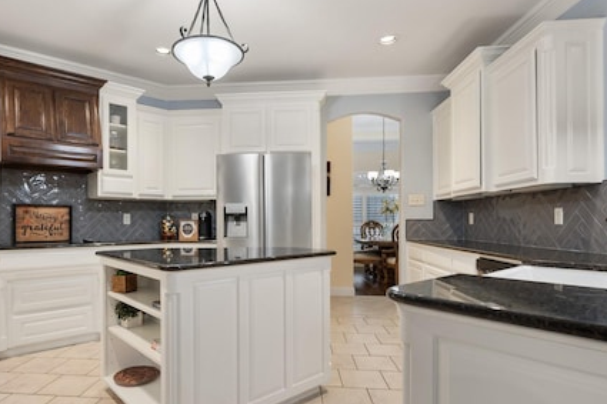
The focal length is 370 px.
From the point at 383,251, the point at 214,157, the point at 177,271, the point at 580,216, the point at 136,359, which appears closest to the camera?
the point at 177,271

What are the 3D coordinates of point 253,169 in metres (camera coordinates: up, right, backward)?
(0.33, -0.55, -3.88)

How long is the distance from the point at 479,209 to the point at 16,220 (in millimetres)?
4519

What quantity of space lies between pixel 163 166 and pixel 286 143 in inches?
55.5

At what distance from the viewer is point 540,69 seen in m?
2.62

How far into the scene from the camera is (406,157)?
4482 millimetres

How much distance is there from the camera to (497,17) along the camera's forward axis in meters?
3.23

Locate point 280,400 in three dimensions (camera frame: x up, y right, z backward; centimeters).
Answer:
(-110, -13, -197)

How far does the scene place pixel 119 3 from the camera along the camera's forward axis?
105 inches

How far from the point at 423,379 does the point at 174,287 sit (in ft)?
3.58

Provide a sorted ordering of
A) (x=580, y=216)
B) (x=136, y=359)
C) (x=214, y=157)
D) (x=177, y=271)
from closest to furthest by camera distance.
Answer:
(x=177, y=271) < (x=136, y=359) < (x=580, y=216) < (x=214, y=157)

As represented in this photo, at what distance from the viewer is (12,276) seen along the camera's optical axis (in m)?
2.63

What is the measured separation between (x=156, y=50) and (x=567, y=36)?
3.13m

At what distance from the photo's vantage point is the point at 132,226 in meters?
4.06

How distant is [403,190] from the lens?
4471 mm

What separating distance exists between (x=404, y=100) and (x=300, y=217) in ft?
6.08

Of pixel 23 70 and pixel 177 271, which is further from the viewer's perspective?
pixel 23 70

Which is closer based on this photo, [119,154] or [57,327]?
[57,327]

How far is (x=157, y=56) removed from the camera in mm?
3603

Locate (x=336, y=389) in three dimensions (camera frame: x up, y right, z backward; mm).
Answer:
(-1204, 198, -2335)

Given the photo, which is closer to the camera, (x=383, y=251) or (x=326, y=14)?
(x=326, y=14)

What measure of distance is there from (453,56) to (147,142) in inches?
127

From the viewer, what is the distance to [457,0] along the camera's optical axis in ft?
9.71
